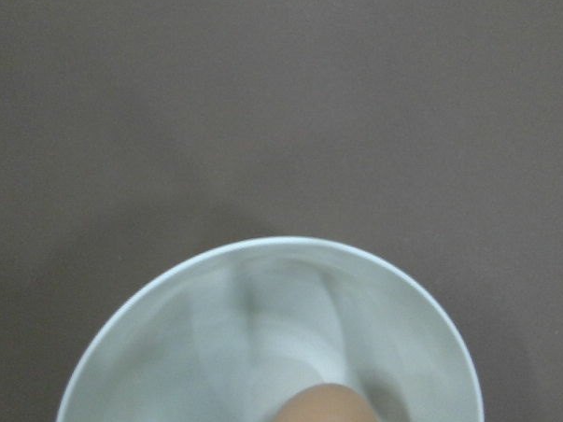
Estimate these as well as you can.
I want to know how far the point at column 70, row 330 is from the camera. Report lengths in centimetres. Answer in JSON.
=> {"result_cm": 15.6}
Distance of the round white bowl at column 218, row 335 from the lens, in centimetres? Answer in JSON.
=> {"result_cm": 16.0}
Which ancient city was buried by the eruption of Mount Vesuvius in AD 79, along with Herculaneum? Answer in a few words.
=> Pompeii
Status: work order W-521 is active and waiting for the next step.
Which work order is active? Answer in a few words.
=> Work order W-521
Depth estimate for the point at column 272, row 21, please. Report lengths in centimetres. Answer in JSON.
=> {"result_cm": 16.3}
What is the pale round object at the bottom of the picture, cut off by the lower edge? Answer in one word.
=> Bowl
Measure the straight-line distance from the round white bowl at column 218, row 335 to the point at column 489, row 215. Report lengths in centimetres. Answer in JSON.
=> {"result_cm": 11.9}
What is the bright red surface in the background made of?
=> The surface isn't red; it's dark greyish brown.
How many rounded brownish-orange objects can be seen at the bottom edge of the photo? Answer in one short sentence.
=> There is one.
